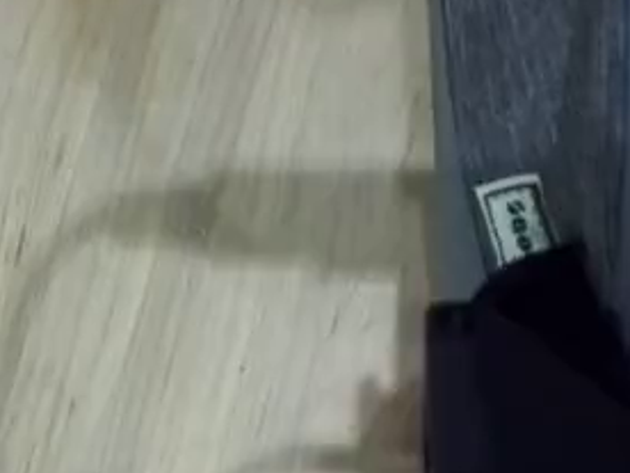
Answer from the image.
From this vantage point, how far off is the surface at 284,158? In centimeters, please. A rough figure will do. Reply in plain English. It's about 26cm away.
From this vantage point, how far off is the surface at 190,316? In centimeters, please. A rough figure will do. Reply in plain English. It's about 26cm away.
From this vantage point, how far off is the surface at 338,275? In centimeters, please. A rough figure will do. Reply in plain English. It's about 26cm away.
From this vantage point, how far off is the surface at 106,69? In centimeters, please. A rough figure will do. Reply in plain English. It's about 27cm away.
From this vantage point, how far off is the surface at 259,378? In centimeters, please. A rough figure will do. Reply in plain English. It's about 26cm away.
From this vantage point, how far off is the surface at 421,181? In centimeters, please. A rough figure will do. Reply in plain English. It's about 26cm away.
